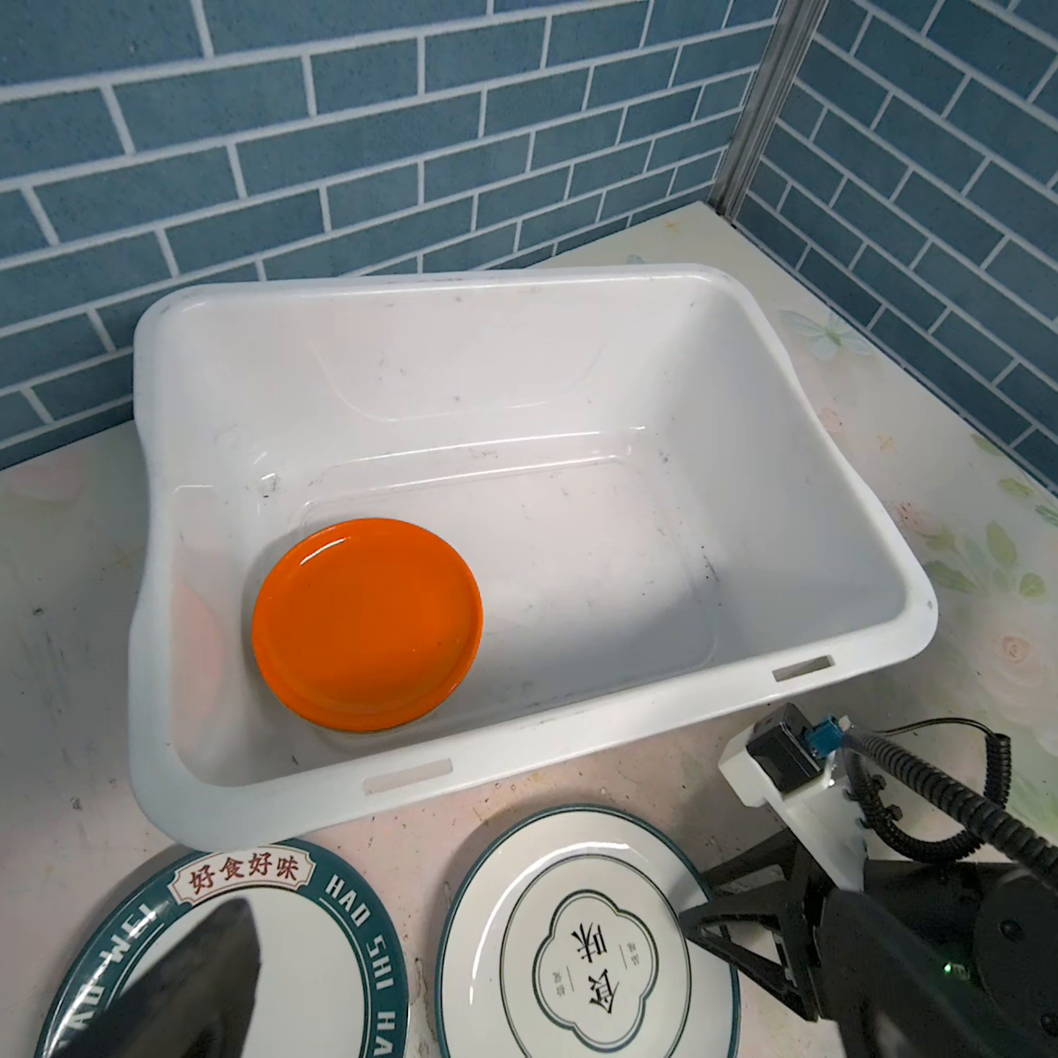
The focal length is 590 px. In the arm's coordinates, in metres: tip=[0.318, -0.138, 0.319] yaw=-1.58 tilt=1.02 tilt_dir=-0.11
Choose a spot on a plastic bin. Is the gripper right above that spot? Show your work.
Plastic bin: pixel (491, 366)
Spot straight below the gripper: (449, 956)
Gap right in the picture: about 0.005 m
Gap up in the picture: about 0.375 m
Picture right, in the arm's axes = (cos(yaw), sin(yaw)) = (cos(-1.58), sin(-1.58)) = (-0.009, -1.000)
Picture up, in the arm's axes = (-sin(yaw), cos(yaw)) = (1.000, -0.009)
Move = gap right * picture right + gap up * picture up = 0.005 * (-0.009, -1.000) + 0.375 * (1.000, -0.009) = (0.375, -0.008) m
Goal = tip + move = (0.318, -0.138) + (0.375, -0.008) = (0.693, -0.146) m
Distance to move = sqrt(0.375^2 + (-0.008)^2) = 0.375 m
Lined up (within 0.02 m)? 0.375 >= 0.02, so no
